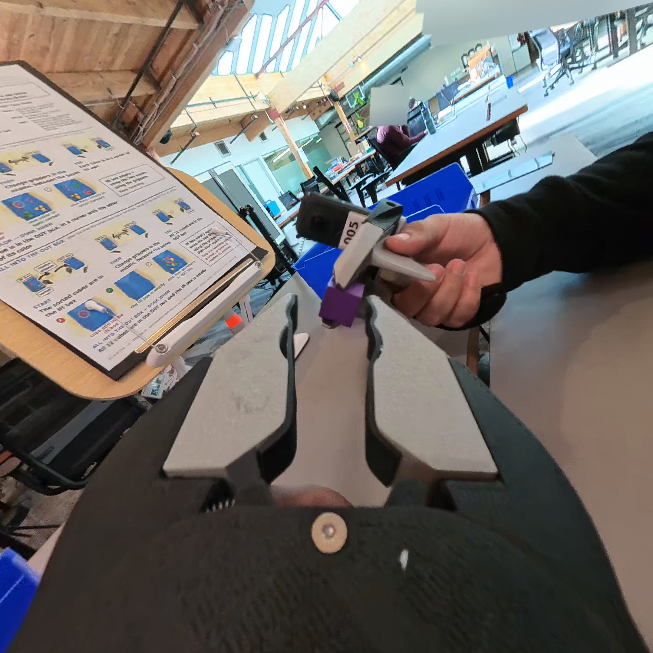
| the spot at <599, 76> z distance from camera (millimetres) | 3956 |
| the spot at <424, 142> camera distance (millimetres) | 2454 |
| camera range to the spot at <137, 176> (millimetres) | 441 |
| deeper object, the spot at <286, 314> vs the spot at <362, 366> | spot at <362, 366> |
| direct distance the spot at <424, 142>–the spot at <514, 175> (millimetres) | 2242 |
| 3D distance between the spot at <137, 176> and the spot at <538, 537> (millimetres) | 562 |
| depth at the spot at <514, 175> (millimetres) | 615 |
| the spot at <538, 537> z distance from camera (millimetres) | 52 |
